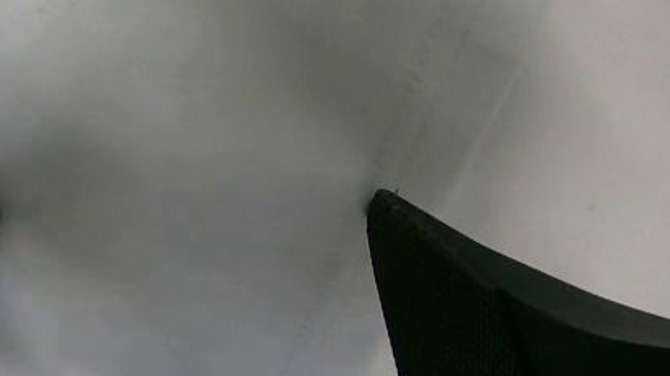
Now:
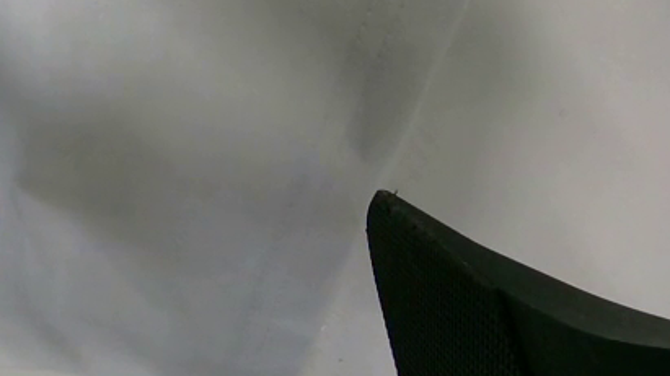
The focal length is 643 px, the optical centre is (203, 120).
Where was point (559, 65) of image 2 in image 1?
[605, 144]
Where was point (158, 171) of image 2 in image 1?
[186, 251]
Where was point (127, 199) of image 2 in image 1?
[153, 279]
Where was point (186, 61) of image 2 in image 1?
[217, 141]
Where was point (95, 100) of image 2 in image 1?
[121, 180]
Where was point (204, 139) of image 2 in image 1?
[234, 219]
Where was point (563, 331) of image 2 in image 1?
on the gripper
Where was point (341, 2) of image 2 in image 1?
[380, 82]
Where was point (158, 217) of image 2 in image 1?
[185, 297]
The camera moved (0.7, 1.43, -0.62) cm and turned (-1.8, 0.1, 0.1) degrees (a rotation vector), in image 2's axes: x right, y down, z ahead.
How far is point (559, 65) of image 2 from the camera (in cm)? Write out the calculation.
Same point in image 1: (605, 144)
Lens distortion: small
With the camera's turn undone = (605, 144) rotated by (1.8, -0.1, -0.1) degrees = (603, 123)
Disparity in y = 123 - 65 = 58 px
Pixels from centre = 123 - 120 = 3 px
Depth = (focal length * move down - pixels from centre * move ahead) / disparity = (643 * 1.43 - 3 * (-0.62)) / 58 = (919.49 - (-1.86)) / 58 = 921.35 / 58 = 15.9 cm
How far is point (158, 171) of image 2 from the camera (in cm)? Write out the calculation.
Same point in image 1: (186, 251)
Lens distortion: small
With the camera's turn undone = (186, 251) rotated by (1.8, -0.1, -0.1) degrees = (185, 230)
Disparity in y = 230 - 171 = 59 px
Pixels from centre = 230 - 120 = 110 px
Depth = (focal length * move down - pixels from centre * move ahead) / disparity = (643 * 1.43 - 110 * (-0.62)) / 59 = (919.49 - (-68.2)) / 59 = 987.69 / 59 = 16.7 cm
